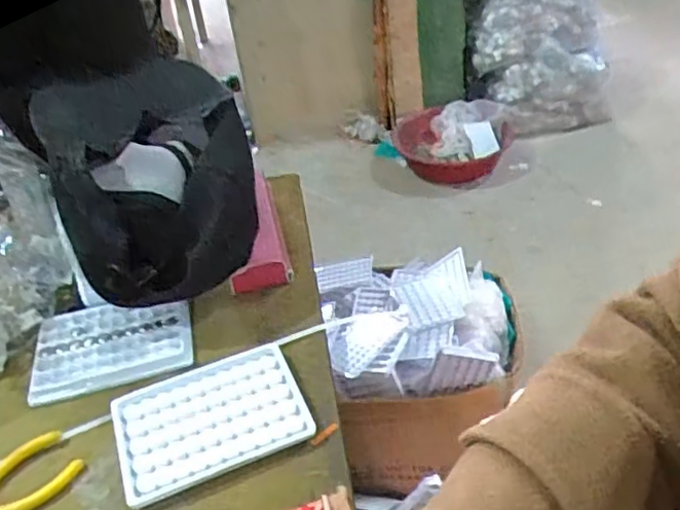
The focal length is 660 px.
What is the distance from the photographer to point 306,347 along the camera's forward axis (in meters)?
0.526

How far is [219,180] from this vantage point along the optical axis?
545mm

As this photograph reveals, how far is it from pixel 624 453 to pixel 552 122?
6.201ft

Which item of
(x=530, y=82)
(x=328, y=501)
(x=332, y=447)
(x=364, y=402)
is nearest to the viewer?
(x=328, y=501)

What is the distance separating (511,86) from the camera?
1987 millimetres

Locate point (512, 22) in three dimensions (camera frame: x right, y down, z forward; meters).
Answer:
(0.486, -0.658, 1.857)

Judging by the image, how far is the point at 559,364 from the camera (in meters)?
0.326

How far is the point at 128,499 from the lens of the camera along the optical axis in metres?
0.424

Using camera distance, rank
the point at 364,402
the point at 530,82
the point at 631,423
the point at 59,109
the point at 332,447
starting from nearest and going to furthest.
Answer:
the point at 631,423 < the point at 332,447 < the point at 59,109 < the point at 364,402 < the point at 530,82

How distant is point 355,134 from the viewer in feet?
7.202

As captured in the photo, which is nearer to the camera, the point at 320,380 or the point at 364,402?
the point at 320,380

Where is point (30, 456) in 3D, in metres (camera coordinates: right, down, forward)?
(-0.219, 0.142, 0.465)

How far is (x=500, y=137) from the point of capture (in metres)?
1.944

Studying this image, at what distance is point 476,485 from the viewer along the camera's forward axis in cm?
27.2

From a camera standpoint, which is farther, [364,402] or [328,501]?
[364,402]

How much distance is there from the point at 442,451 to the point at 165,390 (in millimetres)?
677

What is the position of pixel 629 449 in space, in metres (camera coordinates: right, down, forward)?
(0.123, 0.083, 0.279)

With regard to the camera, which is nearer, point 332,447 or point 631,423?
point 631,423

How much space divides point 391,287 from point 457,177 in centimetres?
89.2

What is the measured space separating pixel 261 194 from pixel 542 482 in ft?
1.444

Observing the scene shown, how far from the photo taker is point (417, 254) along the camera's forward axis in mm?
1815

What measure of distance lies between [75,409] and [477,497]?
0.354 meters

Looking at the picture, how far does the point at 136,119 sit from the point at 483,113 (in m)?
1.559
